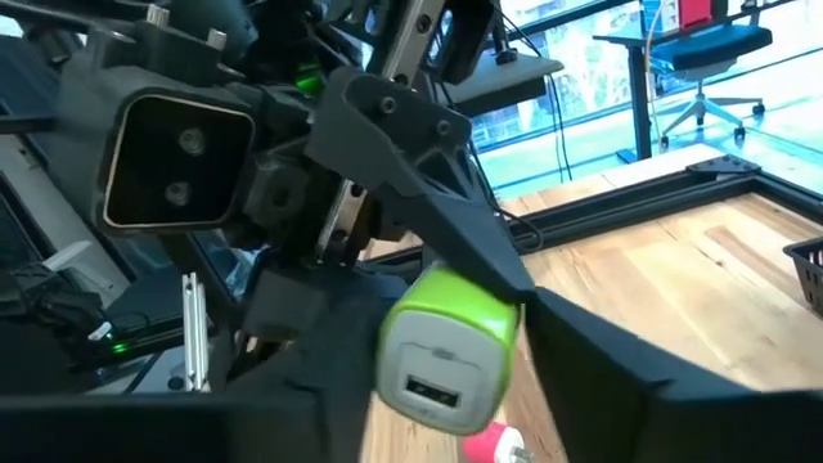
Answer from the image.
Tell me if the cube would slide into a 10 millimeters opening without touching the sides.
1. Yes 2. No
2

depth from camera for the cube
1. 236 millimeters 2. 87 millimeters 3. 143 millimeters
2

